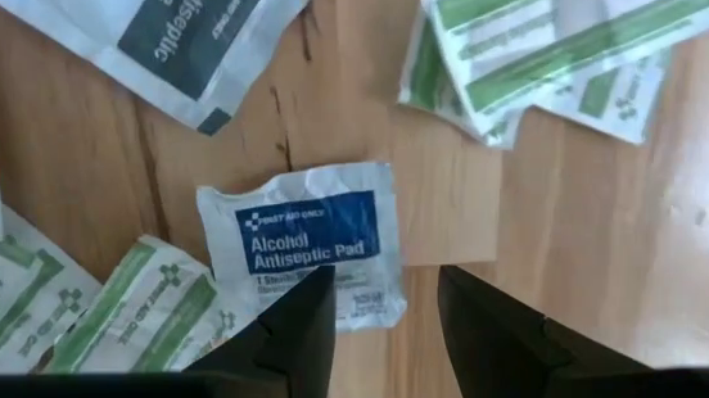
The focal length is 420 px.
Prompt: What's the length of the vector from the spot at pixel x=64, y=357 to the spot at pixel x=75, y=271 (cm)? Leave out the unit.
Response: 2.4

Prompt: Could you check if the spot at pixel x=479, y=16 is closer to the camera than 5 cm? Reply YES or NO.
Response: NO

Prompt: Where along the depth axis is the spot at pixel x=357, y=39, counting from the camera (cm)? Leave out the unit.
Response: 10.0

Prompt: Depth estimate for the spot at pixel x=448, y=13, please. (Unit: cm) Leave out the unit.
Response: 9.6

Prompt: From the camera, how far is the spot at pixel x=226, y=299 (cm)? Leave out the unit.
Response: 10.9

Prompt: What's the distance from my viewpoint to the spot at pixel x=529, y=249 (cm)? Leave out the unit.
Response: 11.8

